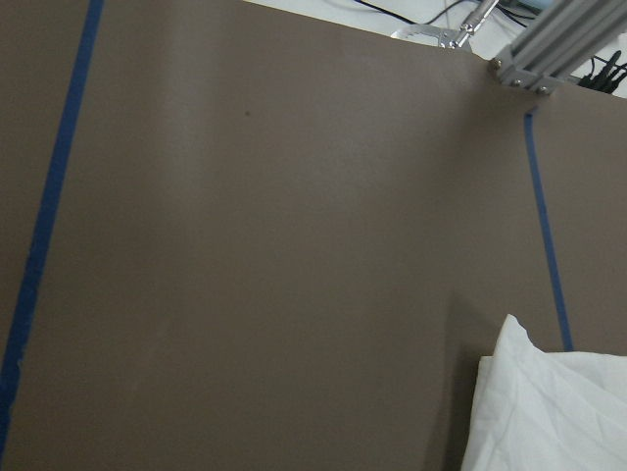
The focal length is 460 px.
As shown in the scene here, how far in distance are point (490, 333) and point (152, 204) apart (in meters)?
0.270

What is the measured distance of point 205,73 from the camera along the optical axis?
0.356 m

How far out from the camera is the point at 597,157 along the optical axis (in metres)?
0.471

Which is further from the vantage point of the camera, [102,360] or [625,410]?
[625,410]

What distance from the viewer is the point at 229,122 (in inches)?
13.71

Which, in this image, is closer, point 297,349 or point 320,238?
point 297,349

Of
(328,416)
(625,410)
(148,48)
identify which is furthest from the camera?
(625,410)

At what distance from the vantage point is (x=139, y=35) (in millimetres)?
348

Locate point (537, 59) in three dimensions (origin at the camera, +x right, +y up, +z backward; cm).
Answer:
(21.2, 17.0, -43.2)

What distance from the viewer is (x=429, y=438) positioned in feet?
1.024

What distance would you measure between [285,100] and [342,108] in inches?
1.96

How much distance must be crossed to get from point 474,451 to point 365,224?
179 millimetres

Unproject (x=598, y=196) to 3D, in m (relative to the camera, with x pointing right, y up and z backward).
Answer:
(0.282, 0.041, -0.451)

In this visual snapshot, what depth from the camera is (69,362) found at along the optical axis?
26.1 cm

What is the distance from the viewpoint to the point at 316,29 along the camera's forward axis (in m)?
0.407

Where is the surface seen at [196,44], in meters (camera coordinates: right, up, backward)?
(-0.093, 0.154, -0.362)

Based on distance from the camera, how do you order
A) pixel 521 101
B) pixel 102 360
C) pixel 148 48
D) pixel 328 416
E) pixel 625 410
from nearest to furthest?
1. pixel 102 360
2. pixel 328 416
3. pixel 148 48
4. pixel 625 410
5. pixel 521 101

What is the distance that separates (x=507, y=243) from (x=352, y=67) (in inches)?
8.12

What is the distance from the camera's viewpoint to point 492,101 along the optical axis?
1.472ft

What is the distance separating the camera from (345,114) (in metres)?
0.386

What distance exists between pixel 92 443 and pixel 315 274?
0.170m

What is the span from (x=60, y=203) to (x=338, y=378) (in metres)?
0.213
